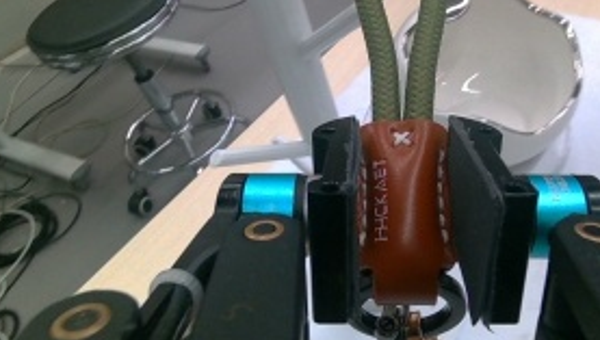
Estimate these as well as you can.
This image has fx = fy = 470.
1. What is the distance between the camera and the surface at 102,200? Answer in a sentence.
The z-distance from the camera to the surface at 102,200 is 1.41 m.
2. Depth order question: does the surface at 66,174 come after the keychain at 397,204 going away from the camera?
Yes.
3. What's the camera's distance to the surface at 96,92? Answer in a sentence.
The surface at 96,92 is at a depth of 1.80 m.
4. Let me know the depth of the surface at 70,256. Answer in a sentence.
The surface at 70,256 has a depth from the camera of 1.31 m.
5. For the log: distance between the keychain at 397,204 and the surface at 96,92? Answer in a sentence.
The keychain at 397,204 and the surface at 96,92 are 1.88 m apart.
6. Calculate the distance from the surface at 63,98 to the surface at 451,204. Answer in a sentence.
The vector from the surface at 63,98 to the surface at 451,204 has a length of 1.96 m.
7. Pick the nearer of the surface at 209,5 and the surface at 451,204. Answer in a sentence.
The surface at 209,5 and the surface at 451,204 differ in depth, and the closer of them is the surface at 451,204.
